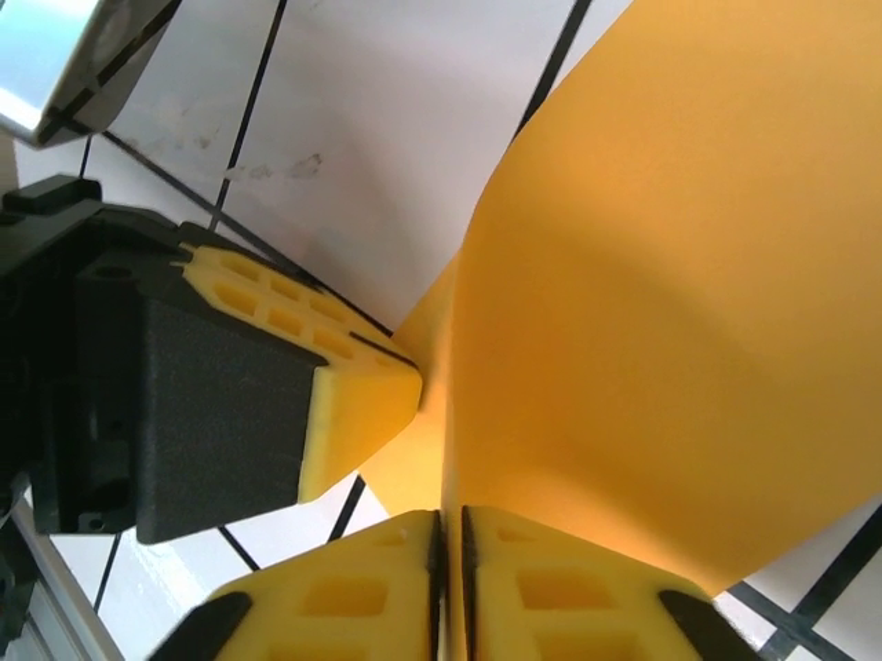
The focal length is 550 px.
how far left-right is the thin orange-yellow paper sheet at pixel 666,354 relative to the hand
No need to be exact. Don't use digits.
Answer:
right by four centimetres
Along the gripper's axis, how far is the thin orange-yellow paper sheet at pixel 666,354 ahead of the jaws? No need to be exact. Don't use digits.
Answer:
three centimetres
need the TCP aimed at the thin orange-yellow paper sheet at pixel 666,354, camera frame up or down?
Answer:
up
